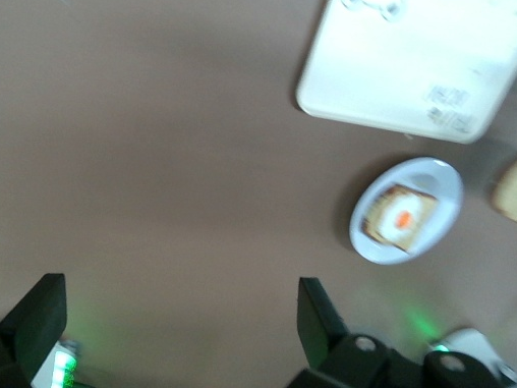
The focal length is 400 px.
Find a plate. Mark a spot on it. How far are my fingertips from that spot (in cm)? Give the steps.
Where the fingertips would meet: at (183, 297), depth: about 16.4 cm
Plate: at (426, 174), depth: about 68.6 cm
Ahead = object depth - fingertip depth = 68.6 - 16.4 = 52.2 cm
Right of the fingertips: about 39.4 cm
Down from the fingertips: about -1.6 cm
Straight-line distance = sqrt(ahead^2 + right^2 + down^2) = sqrt(52.2^2 + 39.4^2 + (-1.6)^2) = 65.4 cm
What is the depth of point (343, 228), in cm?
72.7
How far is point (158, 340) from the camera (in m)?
0.726
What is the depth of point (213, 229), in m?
0.648
